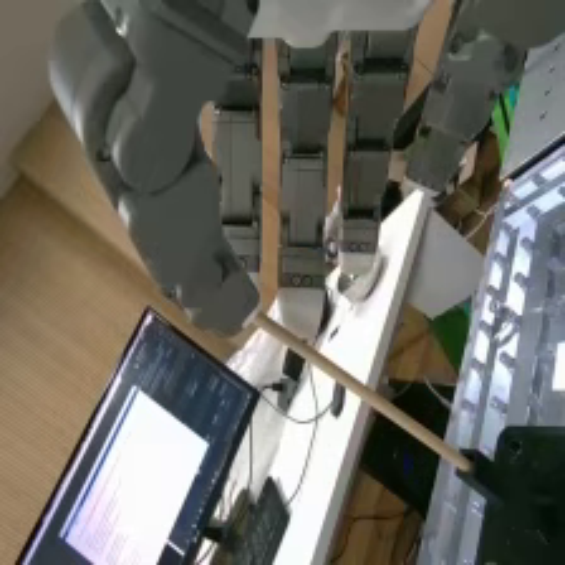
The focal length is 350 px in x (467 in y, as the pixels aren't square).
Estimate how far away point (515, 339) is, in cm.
23.4
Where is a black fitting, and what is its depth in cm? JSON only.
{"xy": [505, 485], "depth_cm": 15.7}
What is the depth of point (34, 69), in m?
2.065
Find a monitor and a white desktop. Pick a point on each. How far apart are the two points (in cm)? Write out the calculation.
Monitor: at (139, 442), depth ≈ 78.8 cm
White desktop: at (384, 308), depth ≈ 60.4 cm
Offset across the image ≈ 56.2 cm
Depth offset = 78.8 − 60.4 = 18.4 cm
Straight-line distance = √(offset across the image² + depth offset²) = √(56.2² + 18.4²) = 59.1 cm
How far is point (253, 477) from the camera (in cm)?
87.3
